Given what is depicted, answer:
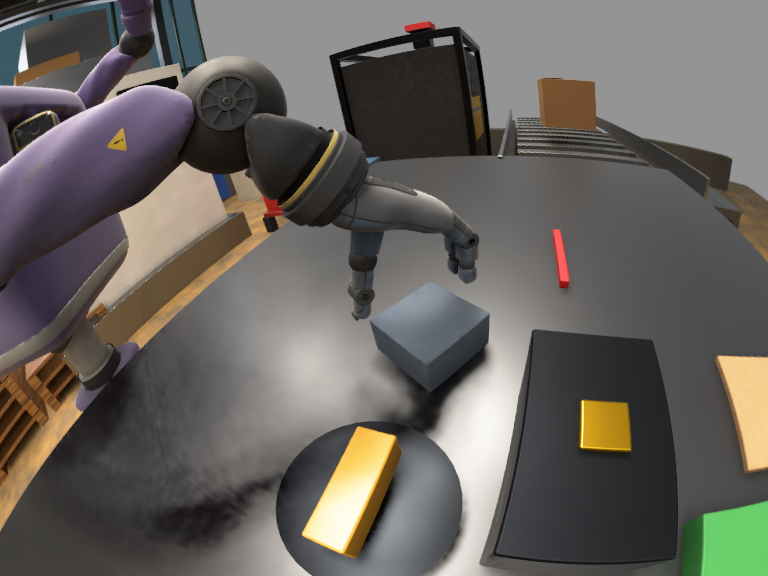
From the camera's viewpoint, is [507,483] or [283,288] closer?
[507,483]

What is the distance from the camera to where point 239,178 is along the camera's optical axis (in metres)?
4.604

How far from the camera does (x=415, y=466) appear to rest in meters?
0.184

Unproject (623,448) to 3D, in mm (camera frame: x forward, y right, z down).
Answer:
(102, 114, 76)

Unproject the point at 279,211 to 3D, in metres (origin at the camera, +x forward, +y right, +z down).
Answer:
(3.031, -1.087, -0.796)

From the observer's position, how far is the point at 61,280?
289mm

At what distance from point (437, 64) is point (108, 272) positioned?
2389 millimetres

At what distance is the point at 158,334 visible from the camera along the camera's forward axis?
0.412m

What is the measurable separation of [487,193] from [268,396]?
1.868 feet

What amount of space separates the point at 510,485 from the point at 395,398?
15.3 centimetres

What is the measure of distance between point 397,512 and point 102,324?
9.244 ft

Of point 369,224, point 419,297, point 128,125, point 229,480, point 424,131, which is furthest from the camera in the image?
point 424,131

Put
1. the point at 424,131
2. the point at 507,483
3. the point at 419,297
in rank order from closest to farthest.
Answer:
1. the point at 507,483
2. the point at 419,297
3. the point at 424,131

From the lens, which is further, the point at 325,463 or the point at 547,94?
the point at 547,94

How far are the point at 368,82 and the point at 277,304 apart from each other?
2448 mm

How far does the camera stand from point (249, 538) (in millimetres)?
163

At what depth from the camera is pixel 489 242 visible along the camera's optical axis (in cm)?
44.6

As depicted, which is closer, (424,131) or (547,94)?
(547,94)

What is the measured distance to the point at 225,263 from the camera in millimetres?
2785

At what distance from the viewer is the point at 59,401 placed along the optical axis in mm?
1397

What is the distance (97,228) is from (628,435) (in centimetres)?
77.1

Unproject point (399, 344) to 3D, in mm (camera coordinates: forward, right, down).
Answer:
(257, 13, 48)

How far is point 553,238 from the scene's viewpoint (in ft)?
1.357
